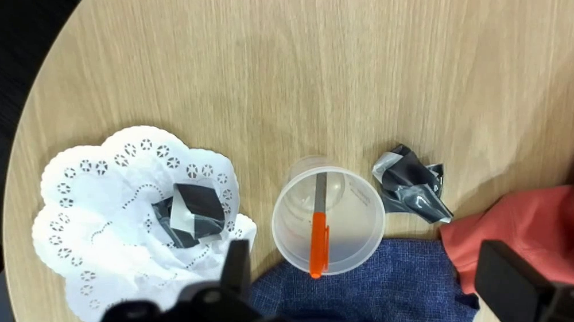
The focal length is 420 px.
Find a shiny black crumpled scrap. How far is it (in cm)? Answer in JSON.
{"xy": [408, 183], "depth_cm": 42.3}
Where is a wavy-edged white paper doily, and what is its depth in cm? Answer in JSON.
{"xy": [85, 229], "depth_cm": 43.5}
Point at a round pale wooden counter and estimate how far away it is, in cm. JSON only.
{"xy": [279, 86], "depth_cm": 40.6}
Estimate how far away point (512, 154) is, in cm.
43.7
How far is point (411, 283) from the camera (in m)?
0.471
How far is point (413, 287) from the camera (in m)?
0.470
